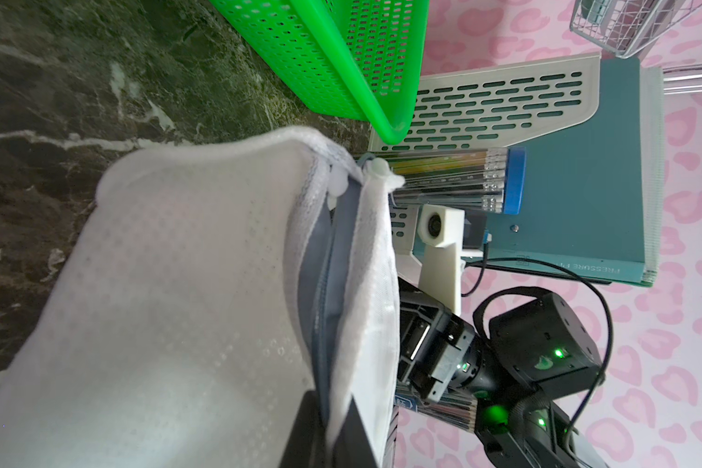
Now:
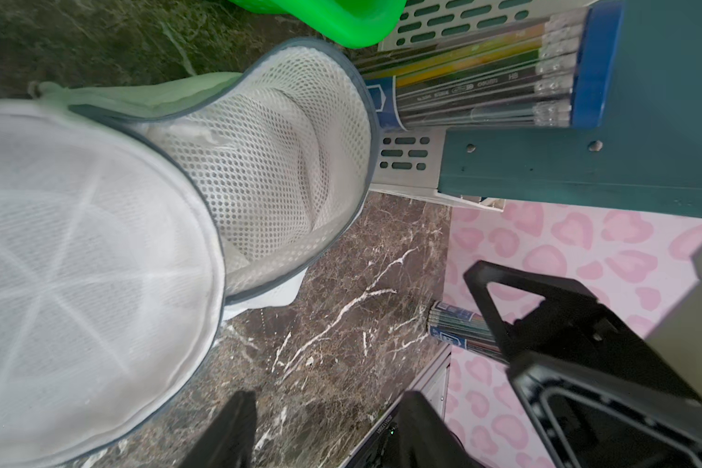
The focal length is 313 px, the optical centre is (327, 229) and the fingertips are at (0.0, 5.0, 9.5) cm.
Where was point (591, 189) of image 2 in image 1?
[515, 255]
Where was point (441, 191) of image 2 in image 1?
[414, 253]
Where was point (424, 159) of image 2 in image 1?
[402, 229]
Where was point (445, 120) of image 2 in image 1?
[425, 201]
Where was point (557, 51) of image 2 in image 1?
[494, 167]
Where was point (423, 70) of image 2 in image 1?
[412, 166]
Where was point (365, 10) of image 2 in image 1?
[394, 123]
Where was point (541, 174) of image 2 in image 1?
[484, 243]
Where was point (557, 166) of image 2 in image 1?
[494, 239]
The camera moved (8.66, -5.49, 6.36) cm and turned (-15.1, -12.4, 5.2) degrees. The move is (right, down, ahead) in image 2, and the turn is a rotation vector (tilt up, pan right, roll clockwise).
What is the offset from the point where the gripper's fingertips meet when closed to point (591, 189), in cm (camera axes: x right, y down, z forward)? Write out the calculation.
Same point in image 1: (515, 255)
Lens distortion: small, but non-square pixels can throw off triangulation
Depth ≈ 23.2 cm
Right of the camera ≈ 19.6 cm
Down from the camera ≈ -2.8 cm
From the fingertips = (right, down, depth) - fingertips = (19.6, -2.8, 23.2) - (0.0, 5.0, 9.5) = (19.6, -7.8, 13.7) cm
Is that point where the fingertips would close? no
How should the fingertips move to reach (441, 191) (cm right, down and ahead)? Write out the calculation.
Same point in image 1: (414, 253)
Lens distortion: small
With the camera's turn undone = (414, 253) rotated by (15.1, 12.4, -5.2) degrees = (494, 156)
Shift in x = 494 - 441 = 53 px
Pixels from centre = 494 - 327 = 167 px
Depth = (focal length * move right - pixels from centre * move ahead) / shift = (313 * 8.66 - 167 * 6.36) / 53 = (2710.58 - 1062.12) / 53 = 1648.46 / 53 = 31.1 cm
Right of the camera ≈ 11.3 cm
Down from the camera ≈ -3.6 cm
From the fingertips = (right, down, depth) - fingertips = (11.3, -3.6, 31.1) - (0.0, 5.0, 9.5) = (11.3, -8.6, 21.6) cm
Is that point where the fingertips would close? no
